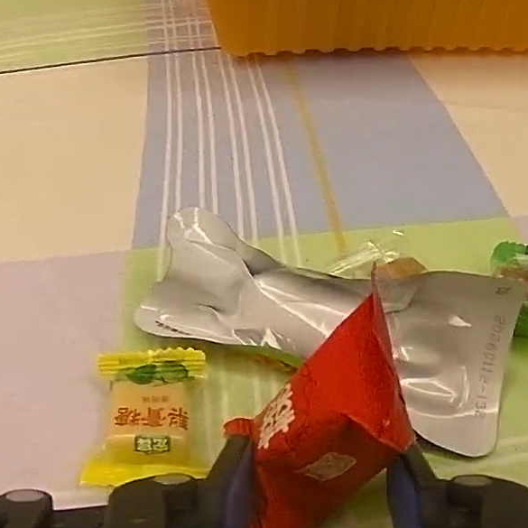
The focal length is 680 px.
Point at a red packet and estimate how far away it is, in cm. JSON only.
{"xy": [334, 422], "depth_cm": 13.0}
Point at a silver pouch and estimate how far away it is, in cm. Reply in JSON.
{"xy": [218, 291], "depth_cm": 20.0}
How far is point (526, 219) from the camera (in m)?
0.265
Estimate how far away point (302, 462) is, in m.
0.137
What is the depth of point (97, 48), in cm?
36.7
